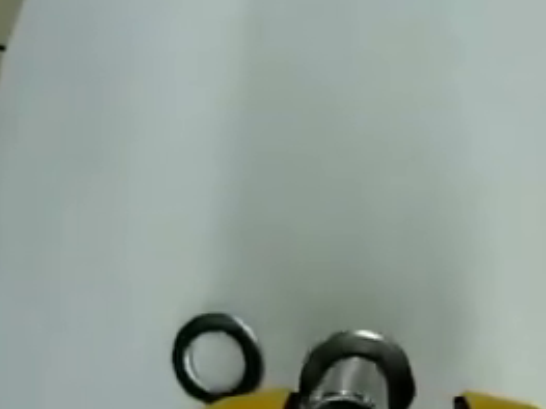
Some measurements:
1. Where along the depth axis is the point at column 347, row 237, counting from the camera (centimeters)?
15.2 cm, roughly.
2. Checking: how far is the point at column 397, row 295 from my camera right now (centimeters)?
It's roughly 14.3 cm from the lens.
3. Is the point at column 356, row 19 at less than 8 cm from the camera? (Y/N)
N
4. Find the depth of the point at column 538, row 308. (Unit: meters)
The depth is 0.130 m.
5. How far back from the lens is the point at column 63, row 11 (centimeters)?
That's 21.8 cm.
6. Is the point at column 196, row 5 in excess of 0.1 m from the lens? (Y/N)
Y
